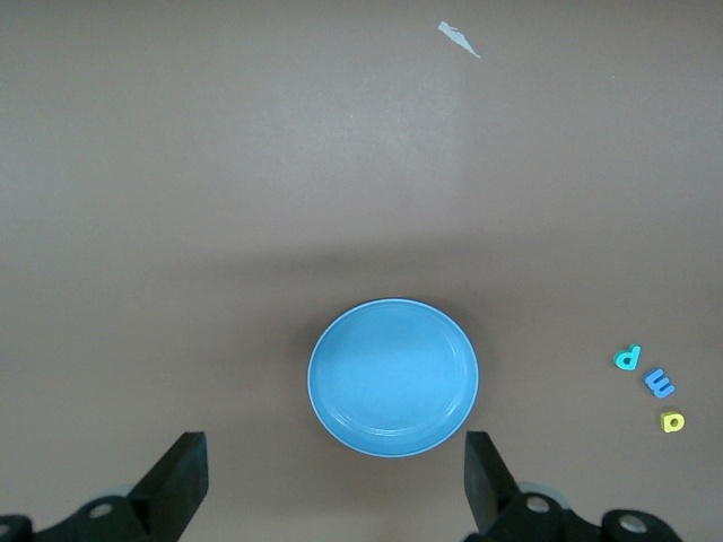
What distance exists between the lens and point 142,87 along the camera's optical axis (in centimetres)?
45.8

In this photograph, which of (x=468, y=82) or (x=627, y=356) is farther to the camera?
(x=627, y=356)

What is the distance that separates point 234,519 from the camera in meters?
0.571

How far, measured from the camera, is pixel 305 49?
45.2cm

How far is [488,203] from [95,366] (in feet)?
1.645

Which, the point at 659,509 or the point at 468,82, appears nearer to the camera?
the point at 468,82

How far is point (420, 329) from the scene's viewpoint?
0.512m

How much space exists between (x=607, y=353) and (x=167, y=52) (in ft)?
1.974

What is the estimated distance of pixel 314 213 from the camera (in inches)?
19.23

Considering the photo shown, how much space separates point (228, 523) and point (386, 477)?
0.219 metres

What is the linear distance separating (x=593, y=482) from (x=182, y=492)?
23.50 inches

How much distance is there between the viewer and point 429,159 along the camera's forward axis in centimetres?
47.7

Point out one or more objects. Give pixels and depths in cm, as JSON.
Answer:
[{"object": "blue plate", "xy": [393, 377], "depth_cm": 52.6}]

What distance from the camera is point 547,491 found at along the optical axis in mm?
565

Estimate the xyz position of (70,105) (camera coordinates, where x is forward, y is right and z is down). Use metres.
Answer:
(0.461, -0.313, -0.181)

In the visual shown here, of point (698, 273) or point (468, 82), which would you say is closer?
point (468, 82)

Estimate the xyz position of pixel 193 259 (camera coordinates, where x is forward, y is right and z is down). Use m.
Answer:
(0.498, -0.195, -0.019)

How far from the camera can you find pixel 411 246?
0.497 meters
